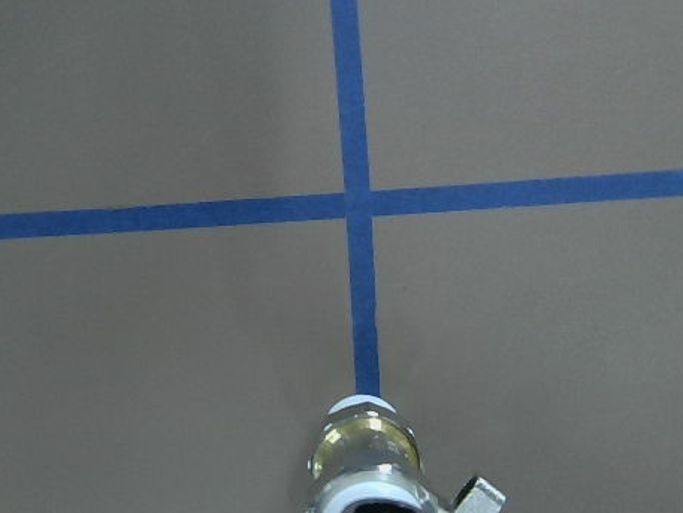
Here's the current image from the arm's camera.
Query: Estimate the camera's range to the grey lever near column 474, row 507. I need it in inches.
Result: Close to 9.1 inches.
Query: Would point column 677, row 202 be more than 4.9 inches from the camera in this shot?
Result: yes
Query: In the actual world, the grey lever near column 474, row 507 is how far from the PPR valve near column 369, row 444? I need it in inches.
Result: That's roughly 1.6 inches.
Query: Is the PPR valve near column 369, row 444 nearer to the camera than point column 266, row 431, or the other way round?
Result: That's the PPR valve near column 369, row 444.
